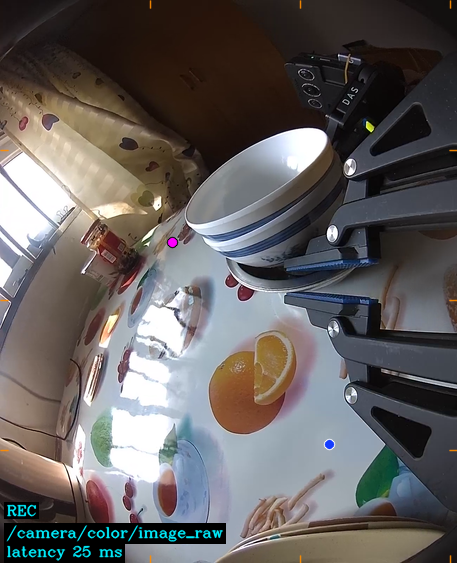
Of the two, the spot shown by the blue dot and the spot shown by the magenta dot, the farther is the spot shown by the magenta dot.
